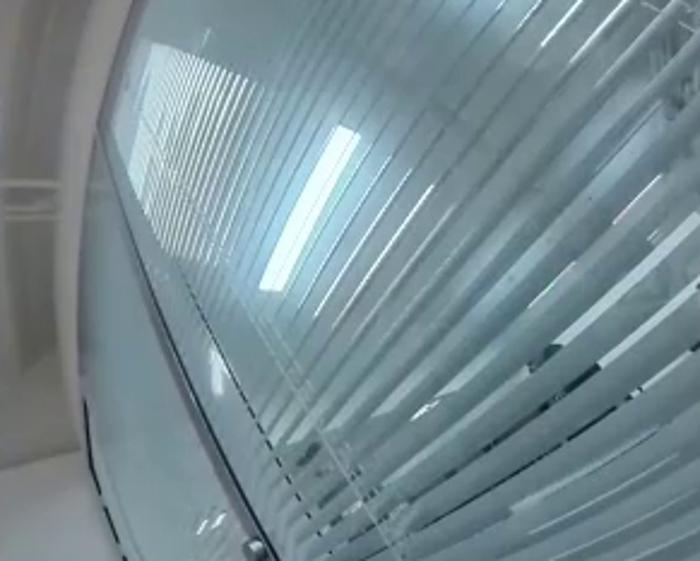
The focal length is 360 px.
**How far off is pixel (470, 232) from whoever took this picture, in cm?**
20.5 centimetres

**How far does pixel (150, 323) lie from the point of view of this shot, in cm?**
53.5 centimetres

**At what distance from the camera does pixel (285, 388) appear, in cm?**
30.9 centimetres

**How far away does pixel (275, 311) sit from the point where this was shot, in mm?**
321 millimetres

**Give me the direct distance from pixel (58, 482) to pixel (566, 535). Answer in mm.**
2253 millimetres

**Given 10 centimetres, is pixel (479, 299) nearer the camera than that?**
No

